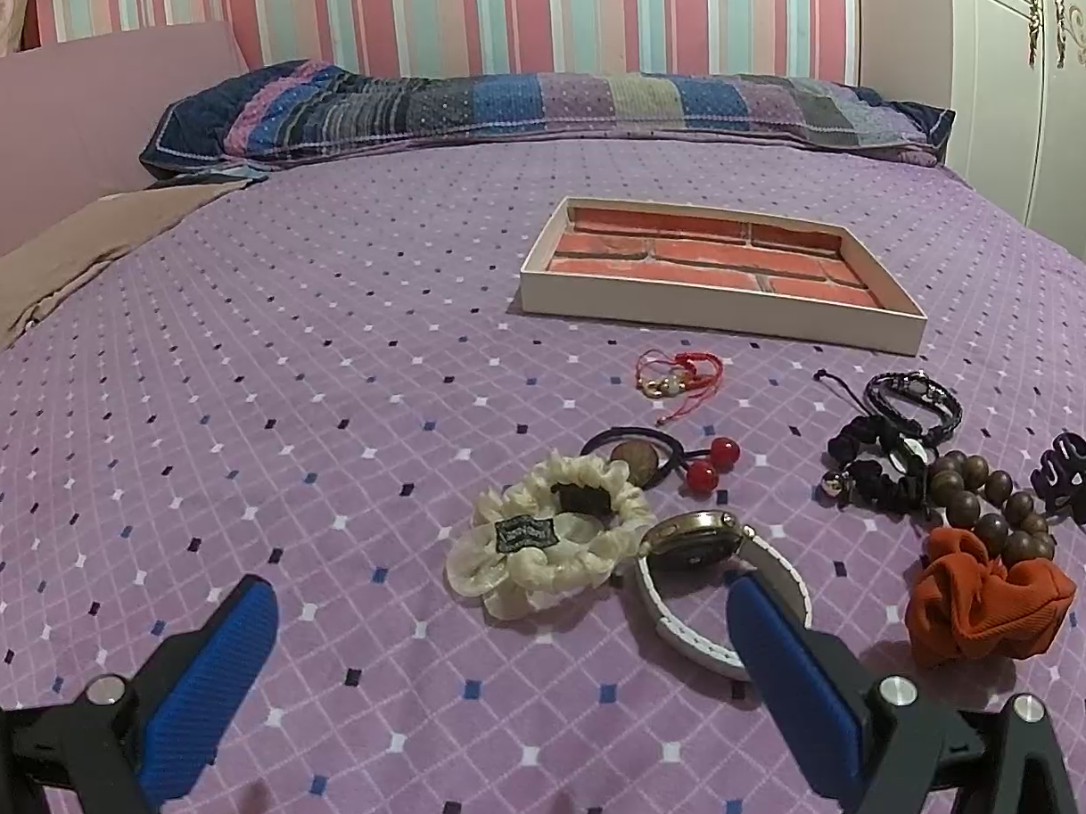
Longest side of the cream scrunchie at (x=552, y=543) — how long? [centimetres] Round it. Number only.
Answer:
9
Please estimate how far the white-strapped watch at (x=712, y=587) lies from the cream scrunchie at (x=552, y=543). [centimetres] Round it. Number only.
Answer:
7
